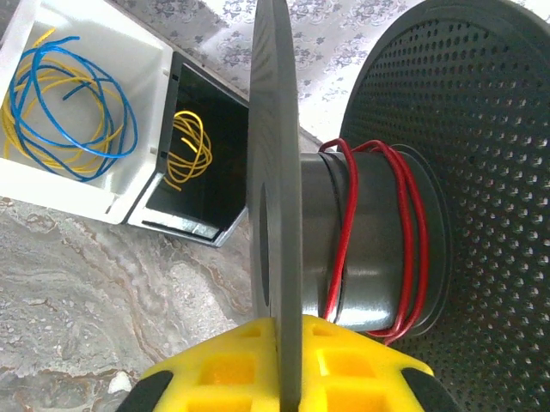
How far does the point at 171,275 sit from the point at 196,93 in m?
0.21

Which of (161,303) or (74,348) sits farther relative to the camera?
(161,303)

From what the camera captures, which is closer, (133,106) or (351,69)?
(133,106)

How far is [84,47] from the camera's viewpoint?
324 millimetres

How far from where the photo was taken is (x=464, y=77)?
0.380 ft

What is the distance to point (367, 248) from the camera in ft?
0.40

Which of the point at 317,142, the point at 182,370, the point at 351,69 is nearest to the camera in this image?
the point at 182,370

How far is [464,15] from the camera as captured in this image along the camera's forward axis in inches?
4.56

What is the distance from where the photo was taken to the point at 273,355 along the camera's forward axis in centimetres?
6.8

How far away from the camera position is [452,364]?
115 mm

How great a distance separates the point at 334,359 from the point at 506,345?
58mm

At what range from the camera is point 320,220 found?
0.12 meters

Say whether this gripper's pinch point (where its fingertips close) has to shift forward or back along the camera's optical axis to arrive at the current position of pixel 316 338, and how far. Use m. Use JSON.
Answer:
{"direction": "back", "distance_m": 0.018}

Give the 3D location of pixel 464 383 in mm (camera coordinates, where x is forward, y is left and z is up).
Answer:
(110, -61, -58)

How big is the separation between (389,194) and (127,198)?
24.8cm

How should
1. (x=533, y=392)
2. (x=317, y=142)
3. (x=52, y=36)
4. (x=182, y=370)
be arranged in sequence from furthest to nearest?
(x=317, y=142)
(x=52, y=36)
(x=533, y=392)
(x=182, y=370)

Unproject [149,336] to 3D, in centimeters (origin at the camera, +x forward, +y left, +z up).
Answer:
(33.7, 13.0, -13.0)

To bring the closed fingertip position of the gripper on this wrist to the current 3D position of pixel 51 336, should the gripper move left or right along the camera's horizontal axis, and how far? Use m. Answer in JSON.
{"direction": "left", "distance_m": 0.189}

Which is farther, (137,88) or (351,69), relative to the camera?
(351,69)

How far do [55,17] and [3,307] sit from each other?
0.25 m

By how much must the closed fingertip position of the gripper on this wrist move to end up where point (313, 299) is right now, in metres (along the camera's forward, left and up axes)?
(0.023, -0.010, 0.003)

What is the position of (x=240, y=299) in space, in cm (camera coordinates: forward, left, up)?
(44.3, 5.1, -12.2)

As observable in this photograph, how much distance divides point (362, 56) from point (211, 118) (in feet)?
0.83

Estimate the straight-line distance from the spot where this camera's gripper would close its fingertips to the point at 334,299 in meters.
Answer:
0.03

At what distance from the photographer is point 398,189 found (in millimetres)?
129

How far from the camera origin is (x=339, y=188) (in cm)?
12.5

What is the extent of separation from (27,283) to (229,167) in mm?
230
